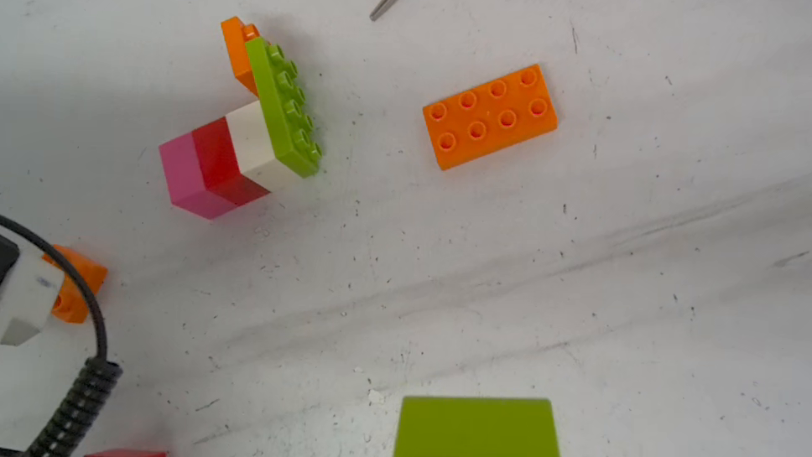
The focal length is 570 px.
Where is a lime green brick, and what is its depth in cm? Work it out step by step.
Location: (497, 433)
Endpoints: (398, 432), (555, 434)
Size in pixels = sqrt((555 - 398)^2 + (434 - 432)^2) = 157 px
Actual size: about 3.0 cm
Distance from the camera = focal length * actual size / size in pixels = 570 * 3.0 / 157 = 10.9 cm
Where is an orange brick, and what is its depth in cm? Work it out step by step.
Location: (486, 119)
Endpoints: (431, 139), (549, 95)
Size in pixels = sqrt((549 - 431)^2 + (139 - 95)^2) = 126 px
Actual size: about 6.3 cm
Distance from the camera = focal length * actual size / size in pixels = 570 * 6.3 / 126 = 28.5 cm
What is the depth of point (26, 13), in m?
0.358
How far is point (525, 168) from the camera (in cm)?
29.2
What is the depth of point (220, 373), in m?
0.294
